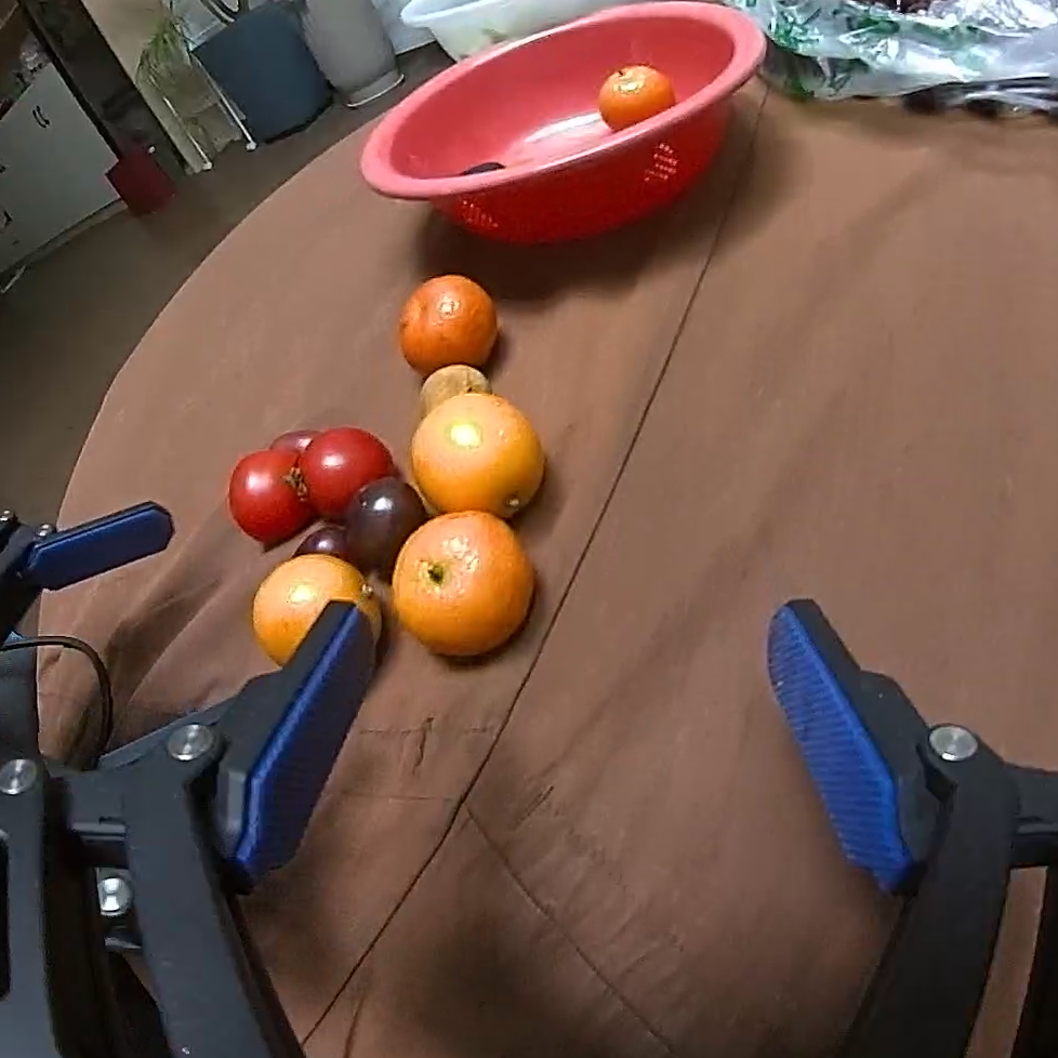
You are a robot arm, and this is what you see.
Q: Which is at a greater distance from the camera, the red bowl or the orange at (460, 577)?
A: red bowl
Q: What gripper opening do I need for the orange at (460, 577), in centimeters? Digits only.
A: 3.6
